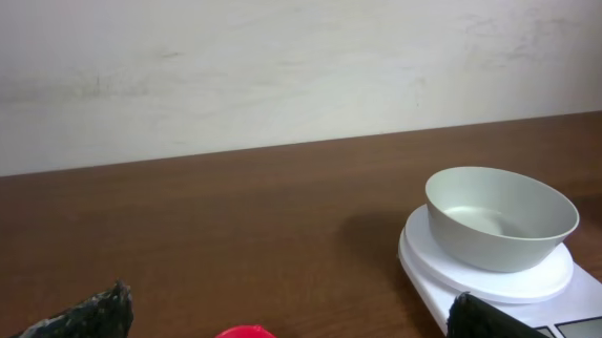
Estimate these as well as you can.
To move the scale at column 551, row 295 away from the middle of the image, do I slide it left or right?
Options: left | right
right

If the image is split into two equal columns numbered 0 and 1 from the right, which holds the scale at column 551, row 295, column 1 or column 0?
Options: column 1 | column 0
column 0

